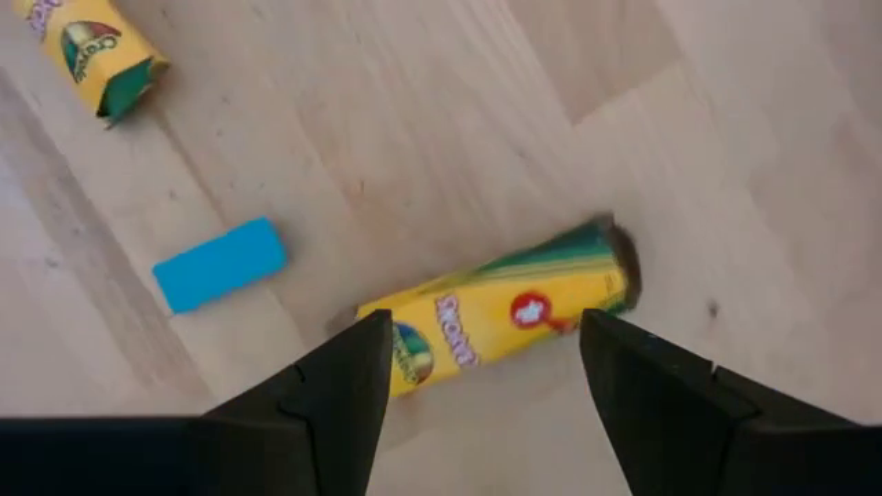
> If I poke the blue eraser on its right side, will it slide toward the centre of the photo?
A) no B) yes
A) no
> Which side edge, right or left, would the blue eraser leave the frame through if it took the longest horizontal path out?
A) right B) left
A) right
